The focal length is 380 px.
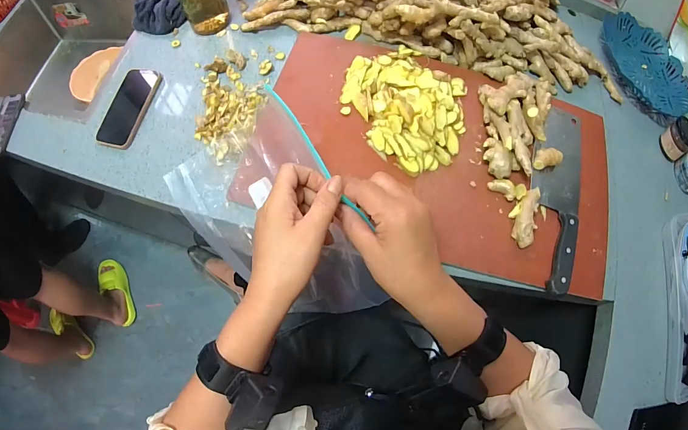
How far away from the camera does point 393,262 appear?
0.323 metres

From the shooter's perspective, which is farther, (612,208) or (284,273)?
(612,208)

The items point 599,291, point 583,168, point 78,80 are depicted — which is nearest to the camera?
point 599,291

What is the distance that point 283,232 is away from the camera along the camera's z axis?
0.311 metres

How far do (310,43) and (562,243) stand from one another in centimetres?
47.2

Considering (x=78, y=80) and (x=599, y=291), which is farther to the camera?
(x=78, y=80)

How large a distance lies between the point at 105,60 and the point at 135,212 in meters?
0.633

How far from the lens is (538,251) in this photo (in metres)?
0.438

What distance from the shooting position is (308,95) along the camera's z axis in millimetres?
508

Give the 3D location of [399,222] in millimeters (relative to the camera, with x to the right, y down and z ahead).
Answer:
(47, 7, 313)

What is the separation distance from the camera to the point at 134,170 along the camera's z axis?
48.5cm

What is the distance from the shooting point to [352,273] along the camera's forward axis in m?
0.413

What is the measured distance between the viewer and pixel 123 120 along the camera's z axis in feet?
1.645

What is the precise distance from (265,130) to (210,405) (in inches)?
12.91

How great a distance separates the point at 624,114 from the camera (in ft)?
1.722

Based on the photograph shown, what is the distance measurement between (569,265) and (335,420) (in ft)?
1.153

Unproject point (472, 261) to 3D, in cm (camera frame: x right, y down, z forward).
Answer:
(15.9, 5.9, 43.9)

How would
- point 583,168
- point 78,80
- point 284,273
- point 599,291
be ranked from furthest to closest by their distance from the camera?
point 78,80, point 583,168, point 599,291, point 284,273

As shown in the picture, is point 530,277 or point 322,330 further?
point 322,330

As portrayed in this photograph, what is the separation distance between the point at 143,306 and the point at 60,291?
370 mm

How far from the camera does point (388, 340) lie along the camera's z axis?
52.4cm

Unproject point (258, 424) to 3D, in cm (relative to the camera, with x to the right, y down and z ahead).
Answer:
(-6.5, 18.3, 27.9)

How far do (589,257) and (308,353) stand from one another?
1.411 feet
